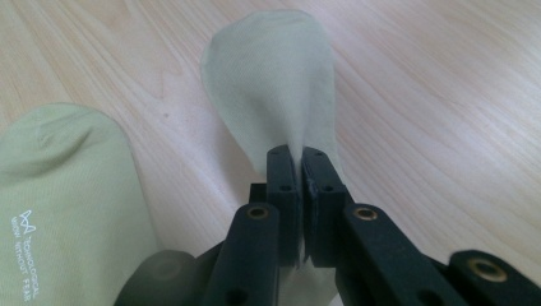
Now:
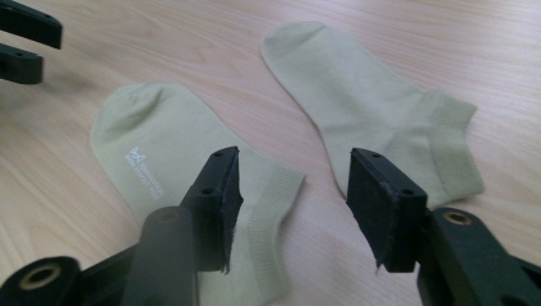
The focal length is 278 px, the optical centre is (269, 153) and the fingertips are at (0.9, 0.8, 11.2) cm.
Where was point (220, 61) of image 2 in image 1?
[179, 105]
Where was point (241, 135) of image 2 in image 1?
[158, 228]
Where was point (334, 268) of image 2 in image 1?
out of view
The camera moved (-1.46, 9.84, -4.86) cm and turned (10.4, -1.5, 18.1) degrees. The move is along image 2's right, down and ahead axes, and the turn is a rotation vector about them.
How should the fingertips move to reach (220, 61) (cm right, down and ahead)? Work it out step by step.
Same point in image 1: (179, 105)
Lens distortion: small
Without the rotation = (179, 105) rotated by (-10.4, 1.5, -18.1) degrees = (185, 184)
Parallax in y = 184 − 61 = 123 px
Pixels from centre = 184 − 153 = 31 px
Depth = (focal length × move down − pixels from centre × move ahead) ÷ parallax = (278 × 9.84 − 31 × (-4.86)) ÷ 123 = (2735.52 − (-150.66)) ÷ 123 = 2886.18 ÷ 123 = 23.5 cm
Right of the camera = (x − centre x) × depth ÷ focal length = (220 − 269) × 23.5 ÷ 278 = -4.1 cm
Down from the camera = (y − centre y) × depth ÷ focal length = (61 − 153) × 23.5 ÷ 278 = -7.8 cm
From the fingertips = (right, down, depth) − fingertips = (-4.1, -7.8, 23.5) − (0.9, 0.8, 11.2) = (-5.0, -8.6, 12.3) cm
If I closed now, would that point be between the fingertips? no
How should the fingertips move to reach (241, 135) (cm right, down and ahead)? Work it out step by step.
Same point in image 1: (158, 228)
Lens distortion: small
Without the rotation = (158, 228) rotated by (-10.4, 1.5, -18.1) degrees = (197, 317)
Parallax in y = 317 − 135 = 182 px
Pixels from centre = 317 − 153 = 164 px
Depth = (focal length × move down − pixels from centre × move ahead) ÷ parallax = (278 × 9.84 − 164 × (-4.86)) ÷ 182 = (2735.52 − (-797.04)) ÷ 182 = 3532.56 ÷ 182 = 19.4 cm
Right of the camera = (x − centre x) × depth ÷ focal length = (241 − 269) × 19.4 ÷ 278 = -2.0 cm
Down from the camera = (y − centre y) × depth ÷ focal length = (135 − 153) × 19.4 ÷ 278 = -1.3 cm
From the fingertips = (right, down, depth) − fingertips = (-2.0, -1.3, 19.4) − (0.9, 0.8, 11.2) = (-2.9, -2.1, 8.2) cm
If I closed now, would that point be between the fingertips? no
